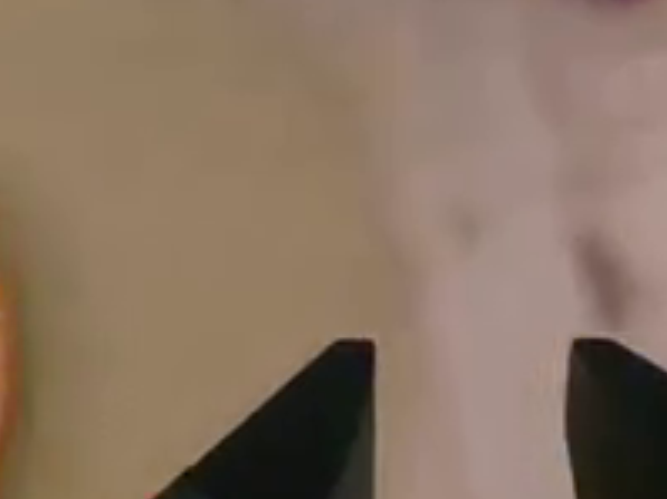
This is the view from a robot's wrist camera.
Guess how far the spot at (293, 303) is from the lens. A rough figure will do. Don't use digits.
Thirty-three centimetres
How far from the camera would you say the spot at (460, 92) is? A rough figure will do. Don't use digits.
Thirty-four centimetres
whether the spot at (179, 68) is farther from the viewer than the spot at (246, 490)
Yes
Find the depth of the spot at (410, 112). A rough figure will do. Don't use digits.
Thirty-four centimetres
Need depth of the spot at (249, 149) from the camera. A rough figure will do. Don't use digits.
Thirty-five centimetres
